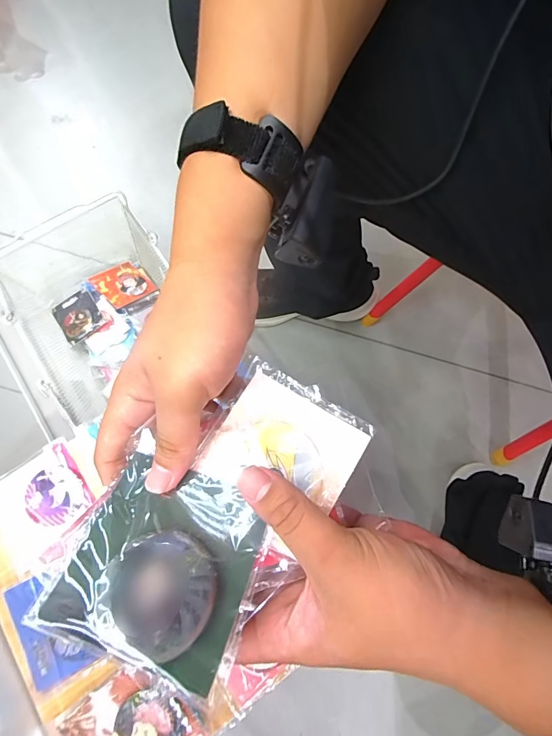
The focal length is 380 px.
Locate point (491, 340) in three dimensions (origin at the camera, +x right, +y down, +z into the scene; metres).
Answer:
(0.418, -0.053, 0.739)

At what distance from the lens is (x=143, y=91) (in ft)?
3.004

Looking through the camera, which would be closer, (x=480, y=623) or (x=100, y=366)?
(x=480, y=623)

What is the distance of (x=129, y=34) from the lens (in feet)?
3.210

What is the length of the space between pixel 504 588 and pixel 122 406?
0.220 metres

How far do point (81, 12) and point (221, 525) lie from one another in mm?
1344

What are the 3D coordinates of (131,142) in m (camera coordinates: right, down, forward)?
(-0.326, -0.511, 0.863)

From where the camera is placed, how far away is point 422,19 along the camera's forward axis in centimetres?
28.9

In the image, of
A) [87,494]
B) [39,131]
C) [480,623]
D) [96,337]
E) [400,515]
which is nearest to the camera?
[480,623]

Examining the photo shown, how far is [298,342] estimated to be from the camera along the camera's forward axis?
2.392ft

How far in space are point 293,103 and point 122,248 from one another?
679 mm

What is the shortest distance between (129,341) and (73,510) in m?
0.374

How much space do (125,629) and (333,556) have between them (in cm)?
10.1

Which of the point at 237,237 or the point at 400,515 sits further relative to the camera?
the point at 400,515

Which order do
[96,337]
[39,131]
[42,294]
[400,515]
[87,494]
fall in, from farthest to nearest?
[39,131], [42,294], [96,337], [400,515], [87,494]

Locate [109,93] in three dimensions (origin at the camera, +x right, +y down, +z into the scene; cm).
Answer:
(-39.9, -65.9, 91.6)

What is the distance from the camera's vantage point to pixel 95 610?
0.593ft

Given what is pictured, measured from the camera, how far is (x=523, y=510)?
0.205 m

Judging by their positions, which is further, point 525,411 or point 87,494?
point 525,411

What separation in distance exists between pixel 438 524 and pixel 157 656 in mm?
547

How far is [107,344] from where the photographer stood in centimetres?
68.5

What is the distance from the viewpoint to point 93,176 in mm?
832

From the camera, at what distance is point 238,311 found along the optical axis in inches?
8.05
